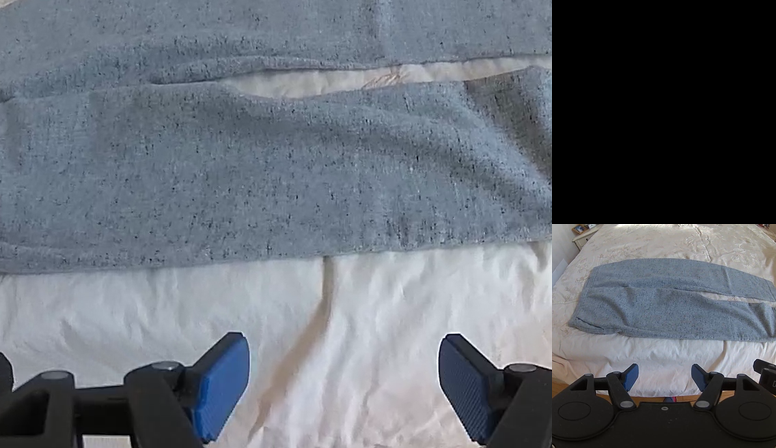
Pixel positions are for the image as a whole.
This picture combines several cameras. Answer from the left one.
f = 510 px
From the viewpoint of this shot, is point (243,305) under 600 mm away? Yes
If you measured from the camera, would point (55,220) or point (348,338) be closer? Point (348,338)
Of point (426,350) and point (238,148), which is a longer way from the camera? Point (238,148)
